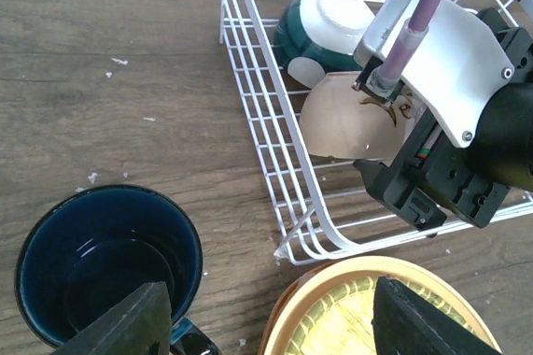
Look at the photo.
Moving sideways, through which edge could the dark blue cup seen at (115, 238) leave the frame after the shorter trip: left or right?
left
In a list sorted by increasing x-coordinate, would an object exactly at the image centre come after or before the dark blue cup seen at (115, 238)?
after
